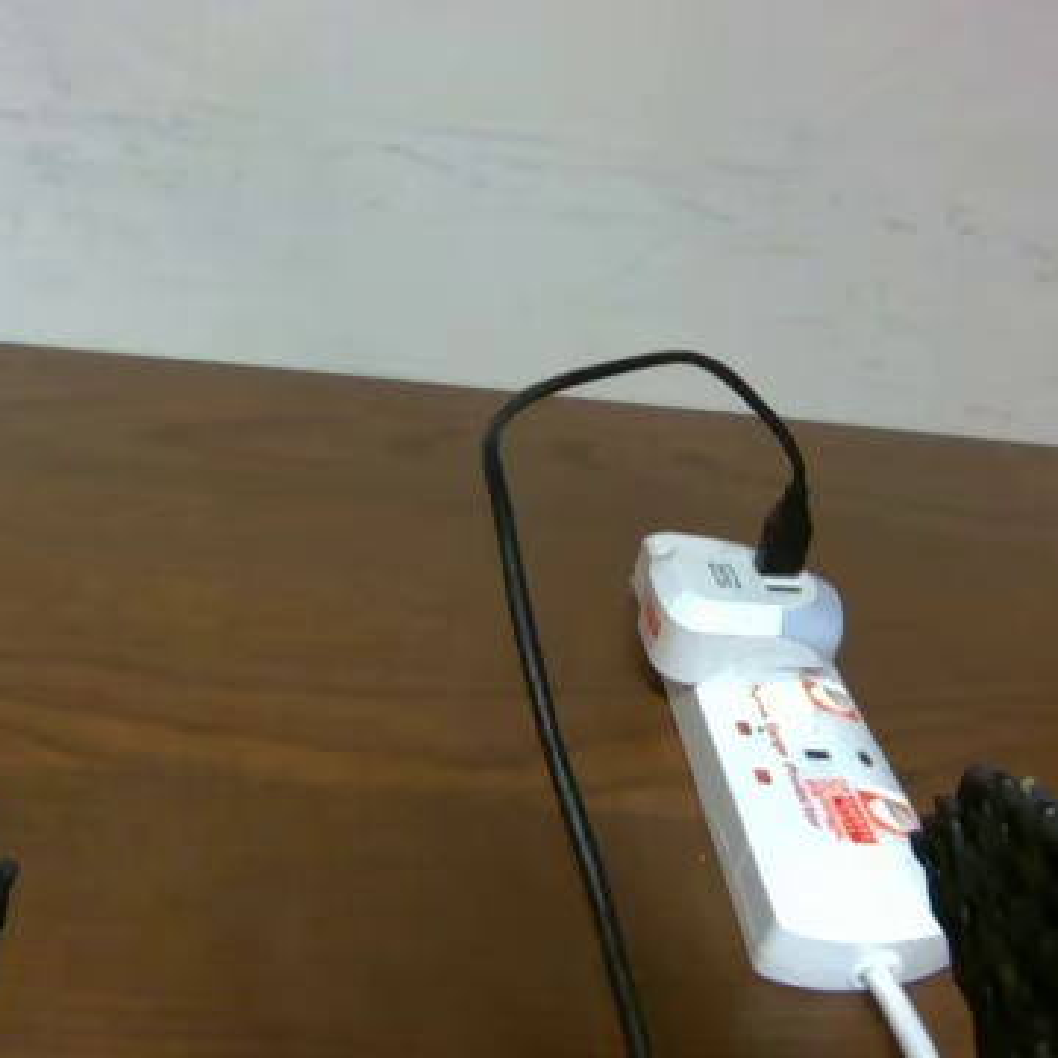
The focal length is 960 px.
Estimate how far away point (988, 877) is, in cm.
8.8
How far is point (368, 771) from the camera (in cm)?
32.5
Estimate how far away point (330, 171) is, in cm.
55.9
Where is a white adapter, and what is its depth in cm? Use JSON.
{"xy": [745, 630], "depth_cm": 34.4}
